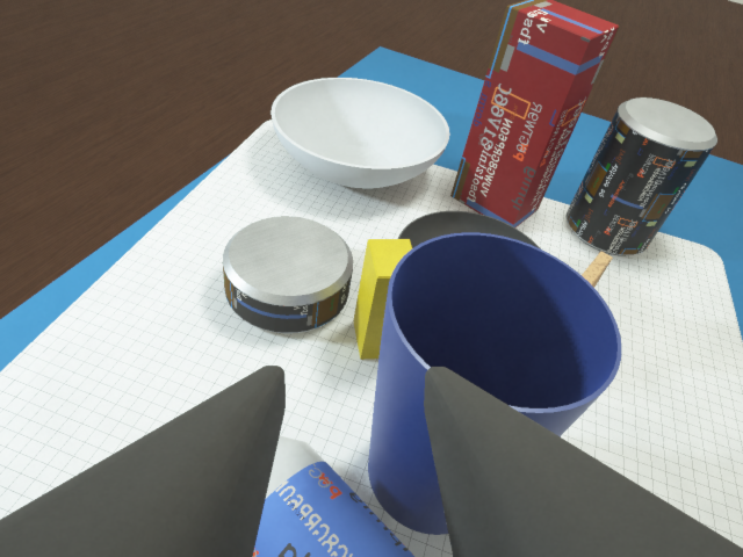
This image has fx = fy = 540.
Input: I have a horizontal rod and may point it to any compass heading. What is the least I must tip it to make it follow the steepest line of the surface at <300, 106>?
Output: 58 deg
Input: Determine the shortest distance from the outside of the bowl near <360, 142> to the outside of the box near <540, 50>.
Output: 15 mm
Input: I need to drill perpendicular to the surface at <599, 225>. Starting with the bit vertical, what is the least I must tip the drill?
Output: 90 deg
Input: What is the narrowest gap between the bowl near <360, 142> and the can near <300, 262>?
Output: 53 mm
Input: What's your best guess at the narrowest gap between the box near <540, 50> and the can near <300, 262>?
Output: 145 mm
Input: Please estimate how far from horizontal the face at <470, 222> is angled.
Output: 73 deg
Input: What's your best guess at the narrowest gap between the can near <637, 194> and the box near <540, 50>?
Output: 25 mm
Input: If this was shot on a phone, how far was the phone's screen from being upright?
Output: 44 deg
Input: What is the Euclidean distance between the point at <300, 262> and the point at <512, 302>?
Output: 149 mm
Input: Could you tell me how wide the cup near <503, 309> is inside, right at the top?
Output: 85 mm
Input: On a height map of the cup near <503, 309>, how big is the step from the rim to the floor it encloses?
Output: 126 mm
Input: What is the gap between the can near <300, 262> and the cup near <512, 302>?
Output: 77 mm
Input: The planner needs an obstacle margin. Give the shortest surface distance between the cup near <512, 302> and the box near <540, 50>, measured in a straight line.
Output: 191 mm
